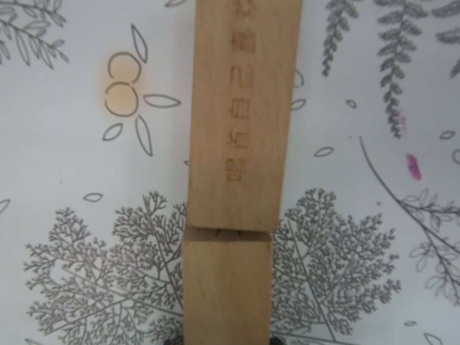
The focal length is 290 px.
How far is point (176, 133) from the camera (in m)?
0.09
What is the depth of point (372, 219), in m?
0.09
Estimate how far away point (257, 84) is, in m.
0.07
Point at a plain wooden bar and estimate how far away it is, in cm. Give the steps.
Location: (227, 258)
Edges: (184, 337), (269, 337)
Span in pixels = 269 - 184 = 85 px
Physical span ≈ 2.4 cm
Distance = focal length · physical span / span in pixels = 290 · 2.4 / 85 = 8.2 cm
